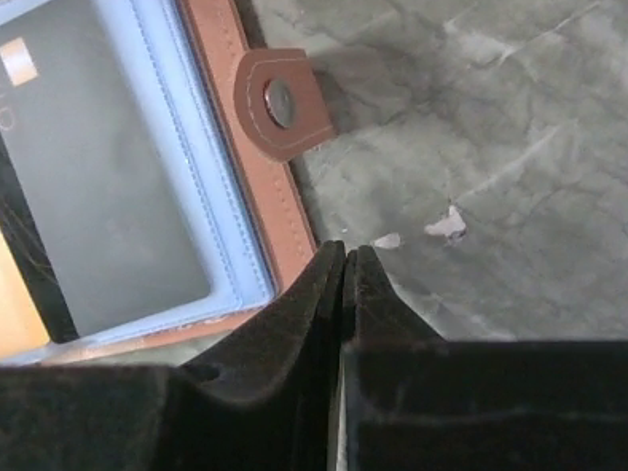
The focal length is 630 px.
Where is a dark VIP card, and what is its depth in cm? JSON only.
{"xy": [47, 115], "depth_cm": 16.5}
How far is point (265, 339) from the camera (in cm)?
8.8
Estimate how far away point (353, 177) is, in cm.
15.9
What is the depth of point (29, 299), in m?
0.175
